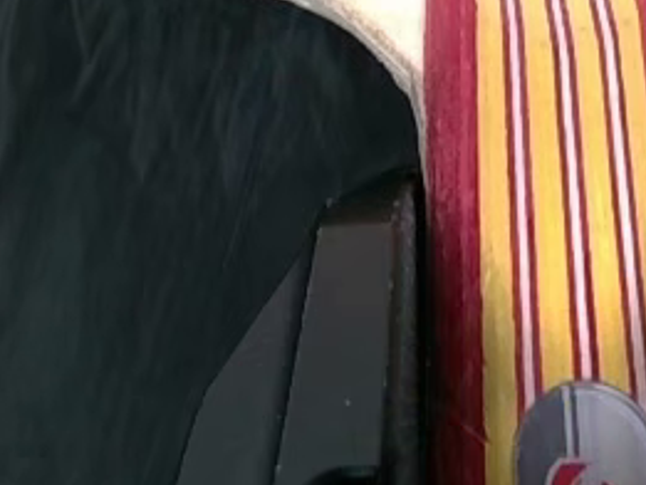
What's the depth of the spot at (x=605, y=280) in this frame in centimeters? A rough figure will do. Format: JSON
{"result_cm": 8}

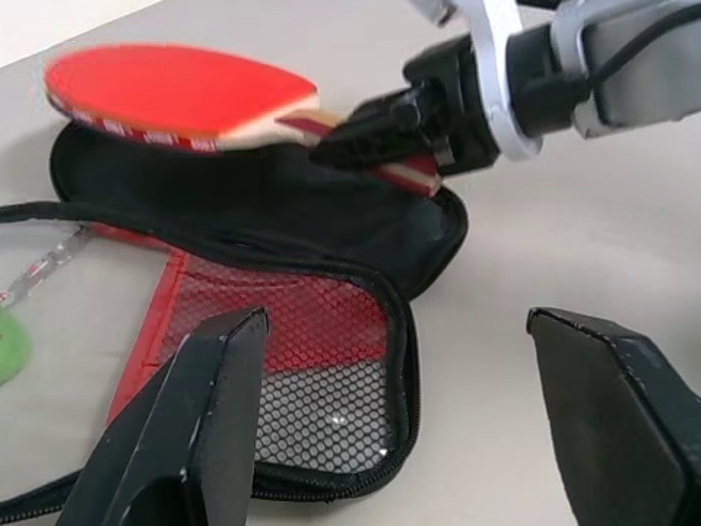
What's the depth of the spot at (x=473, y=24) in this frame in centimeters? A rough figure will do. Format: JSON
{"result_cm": 25}

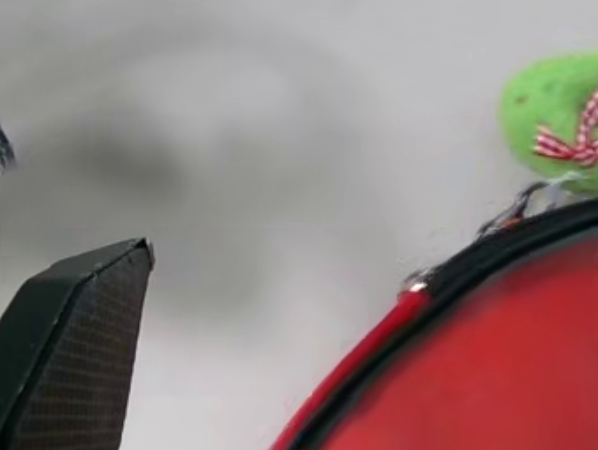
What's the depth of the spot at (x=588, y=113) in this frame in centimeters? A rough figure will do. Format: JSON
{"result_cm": 22}

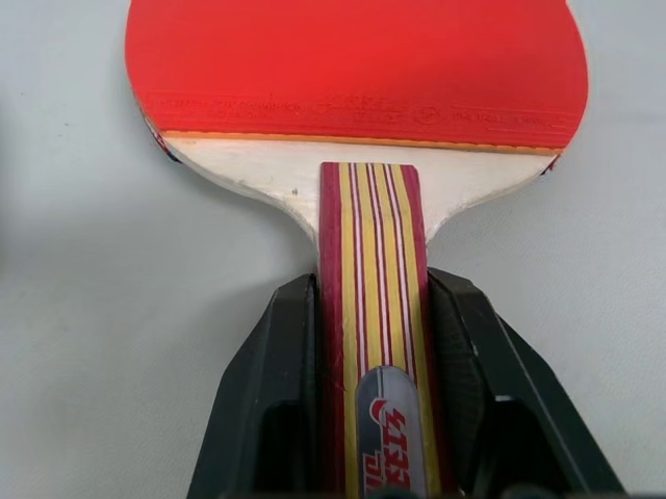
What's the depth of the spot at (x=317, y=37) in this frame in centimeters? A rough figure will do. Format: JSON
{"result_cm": 11}

